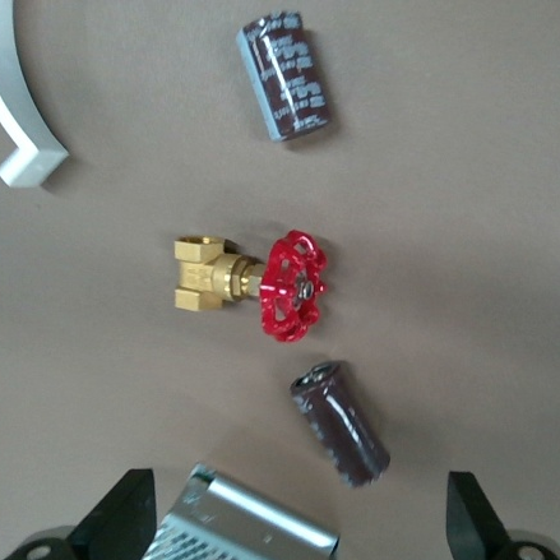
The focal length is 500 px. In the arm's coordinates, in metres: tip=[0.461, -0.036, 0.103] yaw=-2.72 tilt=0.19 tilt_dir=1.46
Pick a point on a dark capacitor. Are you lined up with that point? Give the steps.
Dark capacitor: at (341, 424)
Where the gripper would land: (328, 391)
Offset right in the picture: about 0.007 m
Offset up in the picture: about -0.017 m
Picture right, in the arm's axes = (cos(yaw), sin(yaw)) = (cos(-2.72), sin(-2.72)) = (-0.912, -0.409)
Picture up, in the arm's axes = (-sin(yaw), cos(yaw)) = (0.409, -0.912)
Move = offset right * picture right + offset up * picture up = 0.007 * (-0.912, -0.409) + (-0.017) * (0.409, -0.912) = (-0.013, 0.013) m
Target = tip + move = (0.461, -0.036) + (-0.013, 0.013) = (0.448, -0.023) m
Distance to move = sqrt((-0.013)^2 + 0.013^2) = 0.018 m
Lined up (within 0.02 m)? 0.018 < 0.02, so yes
